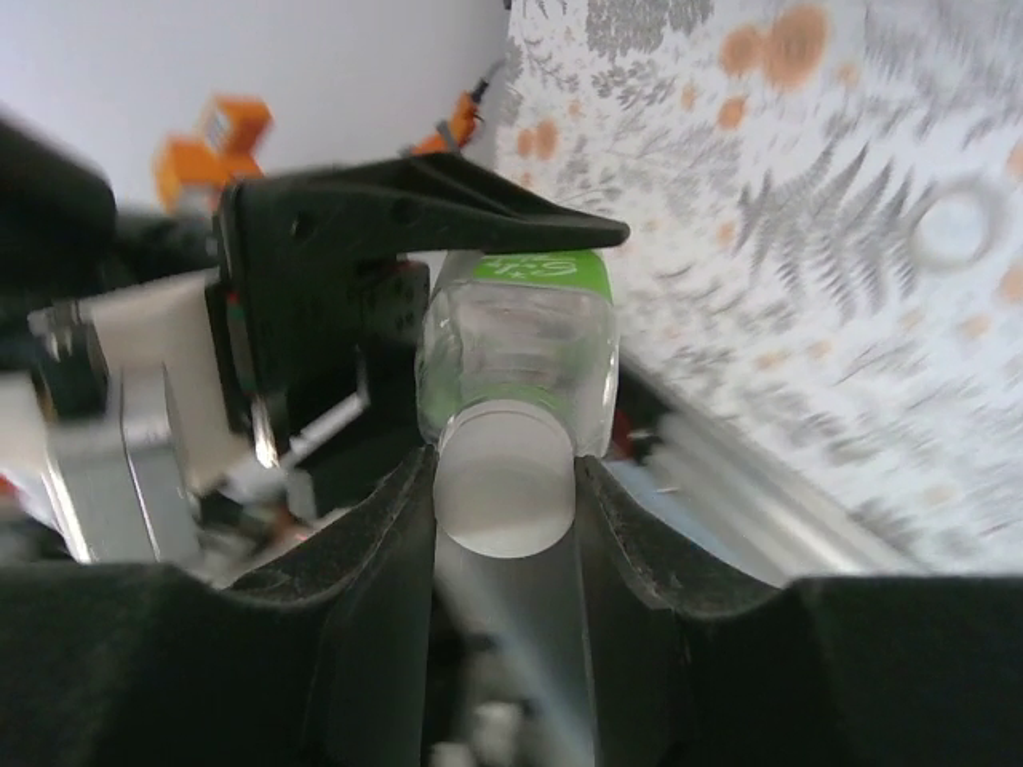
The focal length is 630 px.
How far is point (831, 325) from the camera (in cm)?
38.9
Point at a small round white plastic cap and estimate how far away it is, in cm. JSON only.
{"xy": [505, 475], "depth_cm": 14.4}
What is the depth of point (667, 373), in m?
0.523
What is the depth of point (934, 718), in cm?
3.0
